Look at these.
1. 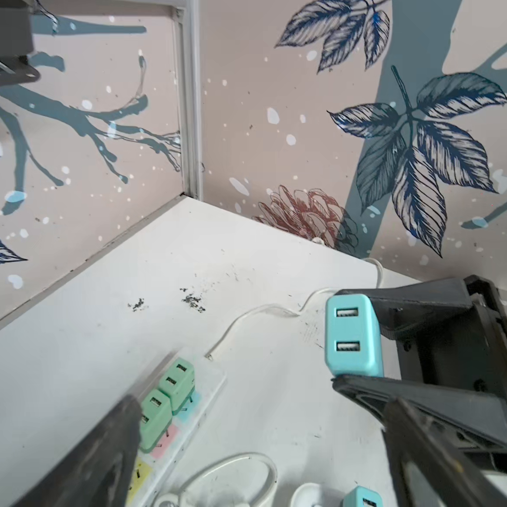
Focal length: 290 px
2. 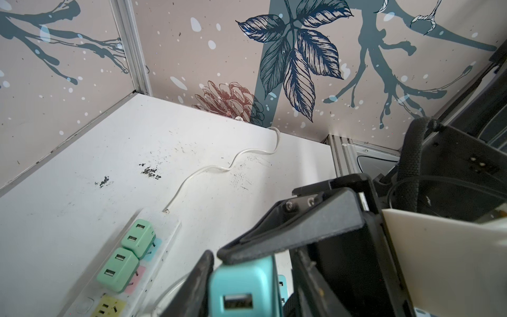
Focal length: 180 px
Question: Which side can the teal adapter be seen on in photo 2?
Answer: left

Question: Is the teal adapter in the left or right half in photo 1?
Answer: right

